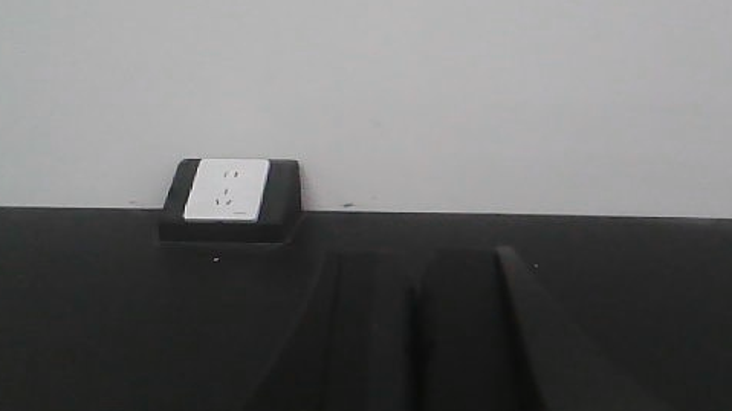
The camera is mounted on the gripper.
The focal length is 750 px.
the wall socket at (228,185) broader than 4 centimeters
yes
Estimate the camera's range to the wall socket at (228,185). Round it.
34 inches
